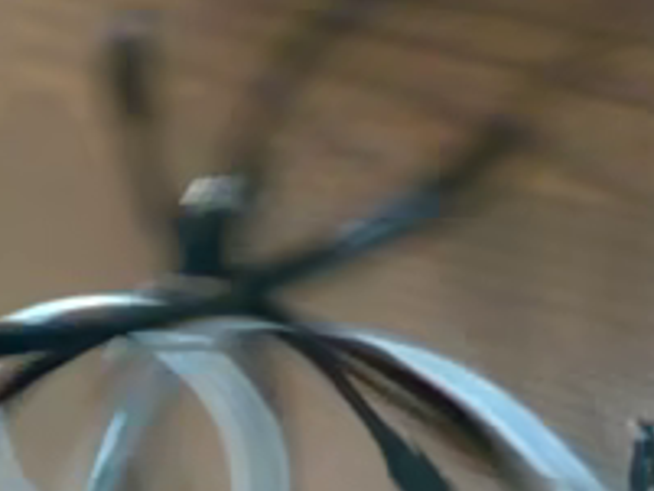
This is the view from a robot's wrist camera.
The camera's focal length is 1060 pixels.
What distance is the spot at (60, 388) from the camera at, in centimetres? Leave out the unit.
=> 40
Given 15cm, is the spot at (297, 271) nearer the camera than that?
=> no
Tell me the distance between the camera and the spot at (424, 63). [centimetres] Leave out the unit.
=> 28
